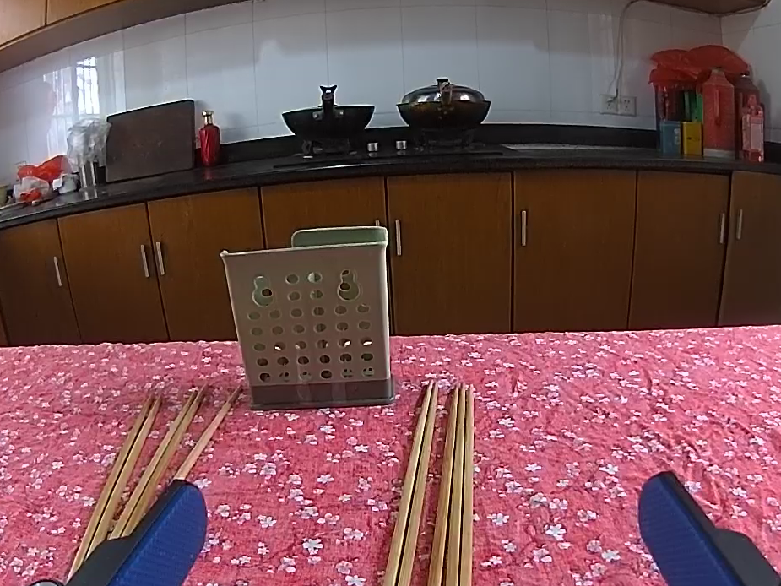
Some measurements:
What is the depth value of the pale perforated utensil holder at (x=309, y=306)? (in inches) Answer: 16.5
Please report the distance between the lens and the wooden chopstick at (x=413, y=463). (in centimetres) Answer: 36.7
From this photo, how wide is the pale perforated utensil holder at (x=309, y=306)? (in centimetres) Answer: 13.1
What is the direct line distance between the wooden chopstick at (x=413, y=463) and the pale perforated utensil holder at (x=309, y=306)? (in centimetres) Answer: 15.3
